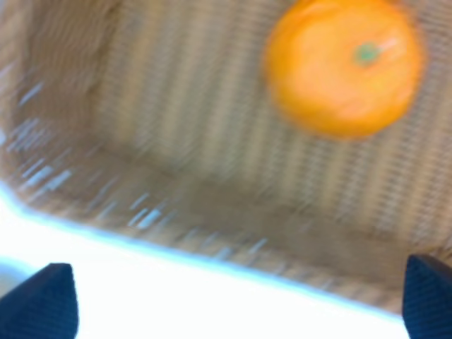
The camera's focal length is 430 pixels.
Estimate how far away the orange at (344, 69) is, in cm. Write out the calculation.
Real size ≈ 8.0 cm
Endpoints: (265, 69), (421, 69)
Size in pixels = 421 − 265 = 156 px
Depth = focal length × real size / size in pixels = 430 × 8.0 / 156 = 22.1 cm
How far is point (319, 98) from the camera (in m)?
0.217
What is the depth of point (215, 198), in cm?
23.7
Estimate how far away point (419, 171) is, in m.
0.272
